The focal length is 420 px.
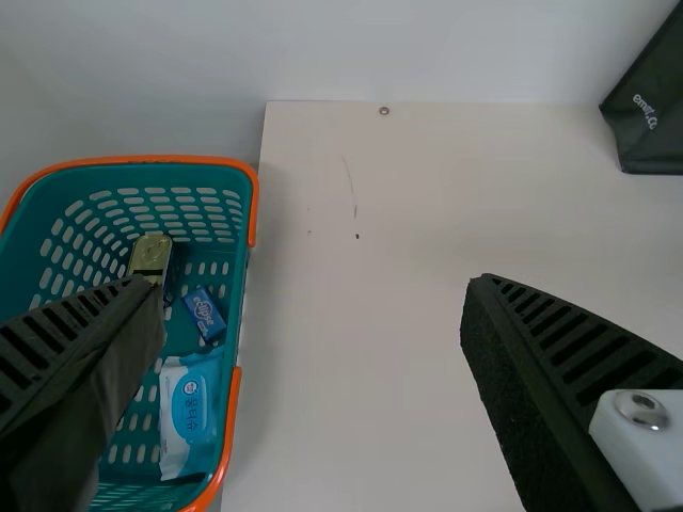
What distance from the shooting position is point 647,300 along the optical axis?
467 mm

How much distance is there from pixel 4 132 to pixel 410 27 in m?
0.535

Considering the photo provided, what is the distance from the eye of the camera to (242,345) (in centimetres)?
44.6

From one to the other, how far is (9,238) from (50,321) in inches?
17.38

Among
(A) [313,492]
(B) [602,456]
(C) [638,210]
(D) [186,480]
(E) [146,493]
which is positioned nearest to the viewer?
(B) [602,456]

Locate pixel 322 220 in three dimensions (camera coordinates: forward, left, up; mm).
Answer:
(514, 23, 36)

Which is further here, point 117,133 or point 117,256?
point 117,133

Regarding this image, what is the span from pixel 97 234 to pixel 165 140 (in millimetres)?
195

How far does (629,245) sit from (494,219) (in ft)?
0.530

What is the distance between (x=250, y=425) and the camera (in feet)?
1.344

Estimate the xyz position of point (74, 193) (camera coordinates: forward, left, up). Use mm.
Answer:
(505, 327, 68)

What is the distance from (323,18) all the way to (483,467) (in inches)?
20.32

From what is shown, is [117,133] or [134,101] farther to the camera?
[117,133]

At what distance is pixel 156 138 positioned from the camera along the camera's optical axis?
66.3 centimetres

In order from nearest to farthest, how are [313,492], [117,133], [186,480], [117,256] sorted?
[313,492] < [186,480] < [117,256] < [117,133]

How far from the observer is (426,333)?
451 millimetres

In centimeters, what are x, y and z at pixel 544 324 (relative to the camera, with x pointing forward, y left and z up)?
(9.2, -4.5, -1.7)

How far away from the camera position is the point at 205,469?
0.473 meters

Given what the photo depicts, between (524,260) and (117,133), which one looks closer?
(524,260)

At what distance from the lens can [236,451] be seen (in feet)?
1.308

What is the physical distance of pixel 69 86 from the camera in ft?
1.887

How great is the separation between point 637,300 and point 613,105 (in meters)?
0.280

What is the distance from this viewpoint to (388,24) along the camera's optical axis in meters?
0.496
